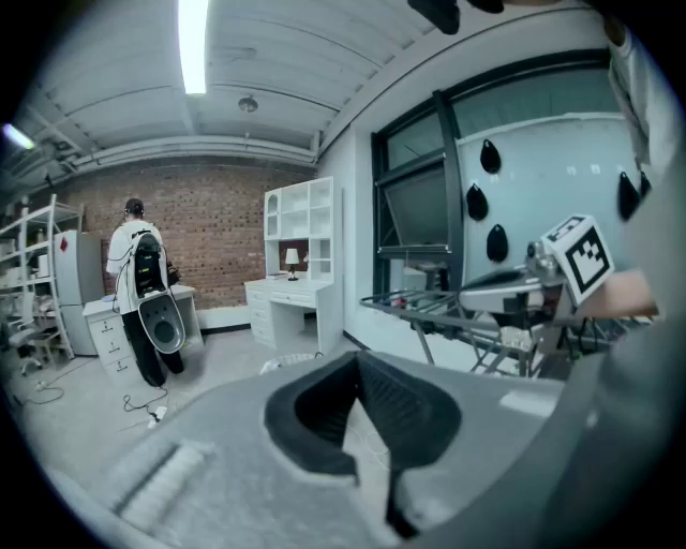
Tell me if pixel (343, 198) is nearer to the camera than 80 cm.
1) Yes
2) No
2)

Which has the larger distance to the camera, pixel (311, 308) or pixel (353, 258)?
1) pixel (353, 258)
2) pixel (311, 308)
2)

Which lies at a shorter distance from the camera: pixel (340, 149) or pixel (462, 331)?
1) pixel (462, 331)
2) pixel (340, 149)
1)

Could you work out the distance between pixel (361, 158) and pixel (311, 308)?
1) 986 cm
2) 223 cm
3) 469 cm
2)

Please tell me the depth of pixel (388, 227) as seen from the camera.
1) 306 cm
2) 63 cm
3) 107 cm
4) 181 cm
4)

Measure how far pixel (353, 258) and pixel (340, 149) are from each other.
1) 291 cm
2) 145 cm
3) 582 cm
2)

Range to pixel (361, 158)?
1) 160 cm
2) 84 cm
1)

